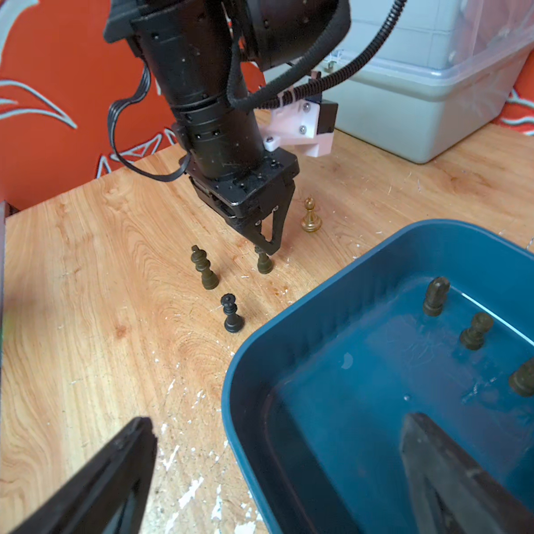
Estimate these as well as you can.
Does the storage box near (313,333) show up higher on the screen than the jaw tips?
yes

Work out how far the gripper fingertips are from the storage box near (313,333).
about 6.3 inches

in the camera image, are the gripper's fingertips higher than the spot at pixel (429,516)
yes

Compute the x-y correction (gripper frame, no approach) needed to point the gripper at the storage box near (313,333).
right 1.1 inches, down 3.0 inches

